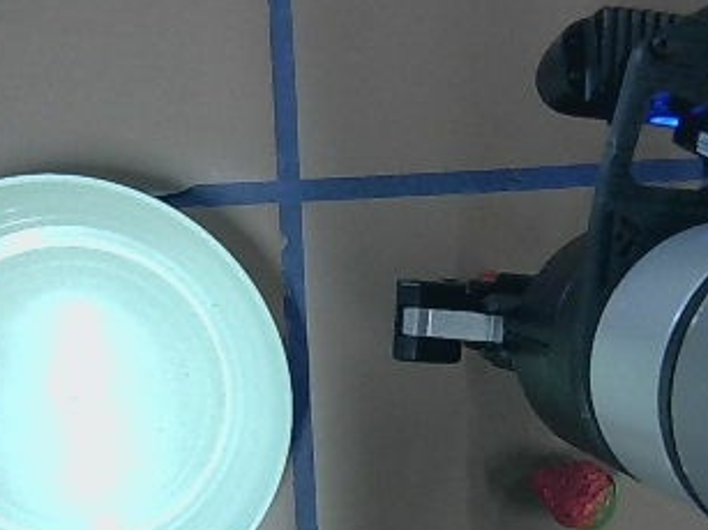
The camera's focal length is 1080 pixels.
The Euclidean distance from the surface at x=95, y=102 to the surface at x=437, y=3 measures 151 mm.
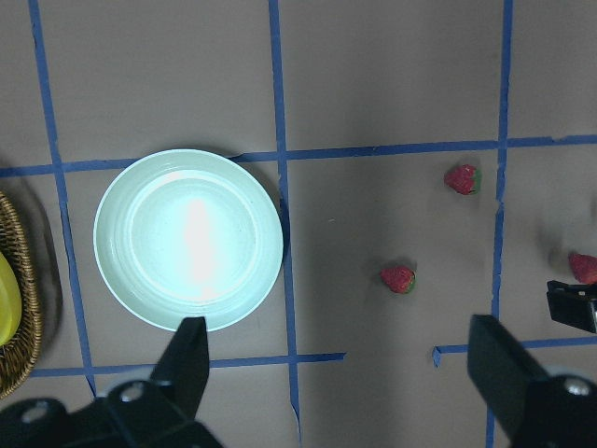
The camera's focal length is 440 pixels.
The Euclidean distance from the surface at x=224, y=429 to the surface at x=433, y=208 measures 362 mm.
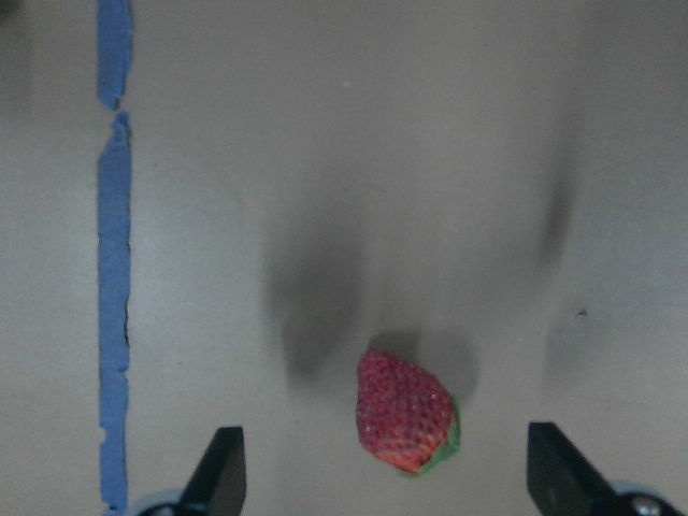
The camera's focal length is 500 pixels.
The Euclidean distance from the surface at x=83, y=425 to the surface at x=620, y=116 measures 201 mm.
